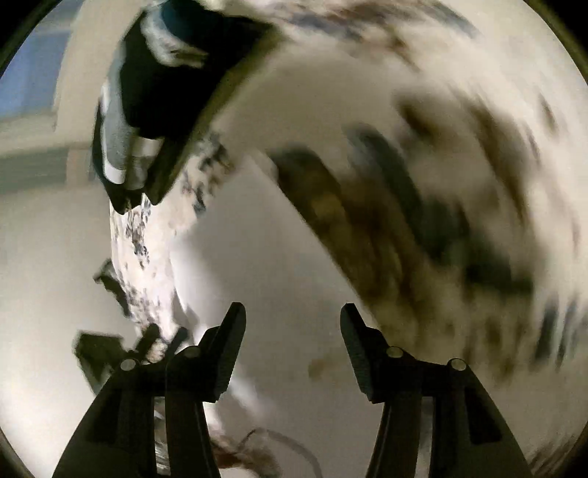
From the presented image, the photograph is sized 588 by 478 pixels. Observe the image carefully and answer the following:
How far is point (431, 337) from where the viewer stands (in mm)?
135

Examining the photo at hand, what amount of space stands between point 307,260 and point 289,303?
4.8 centimetres

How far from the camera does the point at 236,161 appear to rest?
218mm

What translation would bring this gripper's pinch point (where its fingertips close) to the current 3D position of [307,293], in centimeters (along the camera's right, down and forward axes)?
(1.0, 0.5, 6.2)

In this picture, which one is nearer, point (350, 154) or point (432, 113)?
point (432, 113)

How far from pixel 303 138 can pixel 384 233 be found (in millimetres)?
101

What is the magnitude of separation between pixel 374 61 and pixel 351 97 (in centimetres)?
4.0

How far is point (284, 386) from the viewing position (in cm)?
22.9

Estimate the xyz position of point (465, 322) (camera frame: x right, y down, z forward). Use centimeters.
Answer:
(12.4, 5.6, 12.0)

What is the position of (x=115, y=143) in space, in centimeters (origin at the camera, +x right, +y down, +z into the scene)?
(-20.5, -11.7, 17.5)

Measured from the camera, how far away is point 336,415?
0.639ft

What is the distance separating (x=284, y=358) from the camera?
21.9 cm

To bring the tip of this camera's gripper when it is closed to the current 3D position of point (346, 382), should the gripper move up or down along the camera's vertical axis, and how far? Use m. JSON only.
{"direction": "down", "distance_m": 0.094}

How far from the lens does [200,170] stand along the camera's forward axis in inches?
10.05

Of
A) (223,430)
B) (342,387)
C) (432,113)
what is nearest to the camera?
(432,113)

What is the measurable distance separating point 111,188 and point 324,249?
11.98 inches

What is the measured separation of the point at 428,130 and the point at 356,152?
5.7 centimetres

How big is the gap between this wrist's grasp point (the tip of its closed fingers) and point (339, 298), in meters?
0.058

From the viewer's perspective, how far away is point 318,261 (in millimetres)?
182

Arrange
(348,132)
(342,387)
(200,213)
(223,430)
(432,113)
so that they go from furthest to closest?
(223,430) > (200,213) > (342,387) > (348,132) > (432,113)

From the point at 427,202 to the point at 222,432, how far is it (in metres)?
0.628

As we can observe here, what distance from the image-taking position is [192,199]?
275mm

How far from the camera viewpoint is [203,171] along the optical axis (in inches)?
9.96

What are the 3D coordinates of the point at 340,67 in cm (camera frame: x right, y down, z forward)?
(3.8, -14.7, 13.9)

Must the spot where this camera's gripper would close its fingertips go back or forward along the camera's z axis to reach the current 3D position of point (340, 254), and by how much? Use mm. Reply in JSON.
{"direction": "forward", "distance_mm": 41}
